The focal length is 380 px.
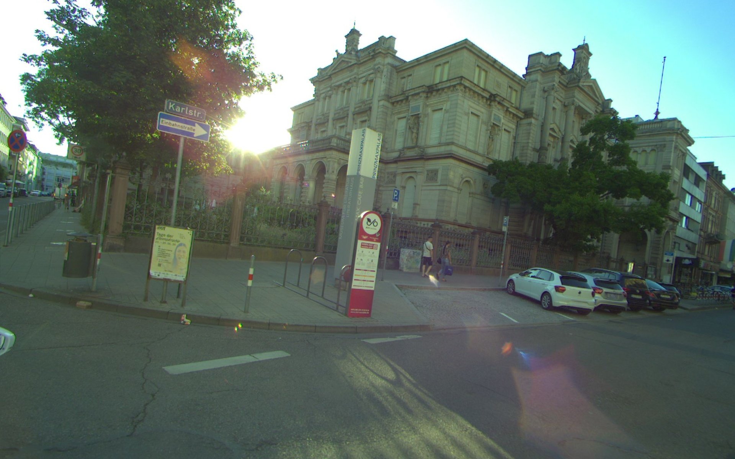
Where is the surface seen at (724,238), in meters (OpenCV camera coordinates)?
(58.05, -0.24, 61.65)

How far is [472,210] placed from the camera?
30.5 metres

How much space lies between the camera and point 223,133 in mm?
14832

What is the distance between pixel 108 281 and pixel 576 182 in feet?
96.8

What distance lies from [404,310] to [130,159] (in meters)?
10.0

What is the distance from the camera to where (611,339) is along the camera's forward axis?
32.1 ft

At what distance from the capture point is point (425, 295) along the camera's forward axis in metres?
13.1

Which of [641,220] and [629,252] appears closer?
[641,220]

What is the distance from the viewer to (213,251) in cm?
1242

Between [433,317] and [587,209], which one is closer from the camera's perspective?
[433,317]

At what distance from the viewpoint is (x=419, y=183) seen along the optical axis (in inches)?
1204

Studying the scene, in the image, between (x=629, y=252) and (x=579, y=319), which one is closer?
(x=579, y=319)

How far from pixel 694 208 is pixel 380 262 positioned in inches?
2443

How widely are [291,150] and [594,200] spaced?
26.5m

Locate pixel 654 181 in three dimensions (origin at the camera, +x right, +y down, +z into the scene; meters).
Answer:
(18.41, -3.65, 24.40)

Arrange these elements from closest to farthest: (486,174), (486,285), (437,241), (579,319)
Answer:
(579,319) → (486,285) → (437,241) → (486,174)

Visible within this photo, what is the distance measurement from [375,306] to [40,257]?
8564mm

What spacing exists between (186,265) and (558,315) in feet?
39.9

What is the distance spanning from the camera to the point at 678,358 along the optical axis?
8252 millimetres

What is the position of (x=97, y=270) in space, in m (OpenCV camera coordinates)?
(-4.62, 0.51, 6.42)

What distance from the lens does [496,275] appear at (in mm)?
22822

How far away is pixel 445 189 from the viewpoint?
2874cm

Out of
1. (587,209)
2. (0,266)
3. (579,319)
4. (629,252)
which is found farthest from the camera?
(629,252)
